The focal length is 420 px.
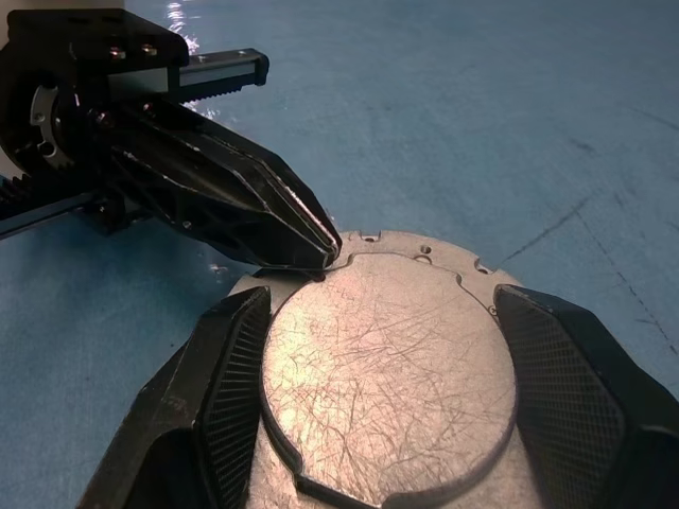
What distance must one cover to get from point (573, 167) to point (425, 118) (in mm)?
79

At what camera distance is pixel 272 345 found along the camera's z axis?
9.2 centimetres

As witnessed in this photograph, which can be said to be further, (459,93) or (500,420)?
(459,93)

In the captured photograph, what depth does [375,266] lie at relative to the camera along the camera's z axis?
0.357ft

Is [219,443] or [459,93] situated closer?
[219,443]

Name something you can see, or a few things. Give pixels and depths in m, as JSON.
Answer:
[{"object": "lid", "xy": [387, 375], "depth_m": 0.087}]

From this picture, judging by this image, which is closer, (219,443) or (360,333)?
(219,443)

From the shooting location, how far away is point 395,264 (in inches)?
4.31

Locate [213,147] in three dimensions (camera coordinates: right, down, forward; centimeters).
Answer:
(-3.1, -2.7, 10.8)

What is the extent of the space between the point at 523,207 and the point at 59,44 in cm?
17.8

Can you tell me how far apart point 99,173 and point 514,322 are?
0.12 meters

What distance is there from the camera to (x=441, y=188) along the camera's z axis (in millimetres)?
194

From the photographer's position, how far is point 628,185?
0.20 meters

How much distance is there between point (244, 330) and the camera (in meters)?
0.08

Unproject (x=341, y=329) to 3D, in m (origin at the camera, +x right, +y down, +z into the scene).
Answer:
(0.002, 0.017, 0.095)

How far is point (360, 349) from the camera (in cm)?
9.2

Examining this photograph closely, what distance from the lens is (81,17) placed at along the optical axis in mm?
111

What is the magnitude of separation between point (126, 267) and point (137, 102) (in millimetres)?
68
